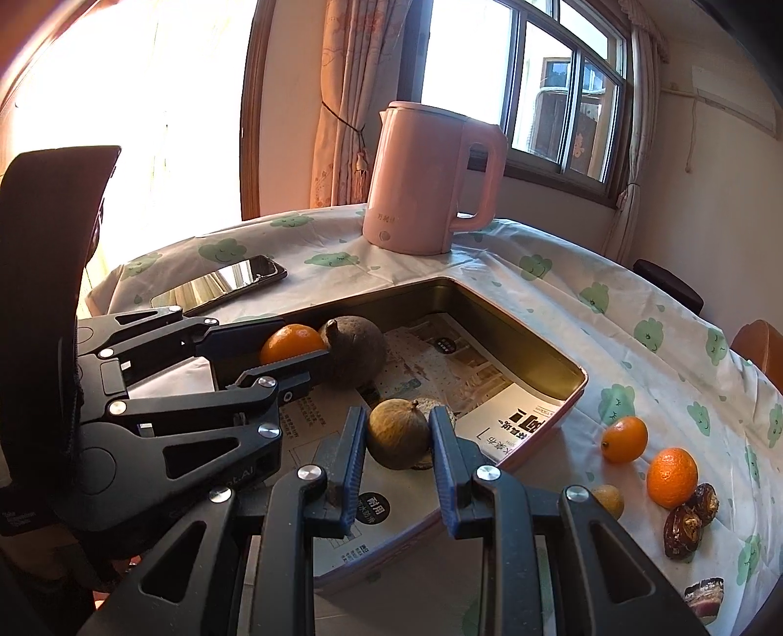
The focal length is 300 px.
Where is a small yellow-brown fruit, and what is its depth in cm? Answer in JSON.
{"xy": [398, 433], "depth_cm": 10.5}
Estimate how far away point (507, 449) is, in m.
0.165
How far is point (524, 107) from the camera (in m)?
1.116
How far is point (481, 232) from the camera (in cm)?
44.5
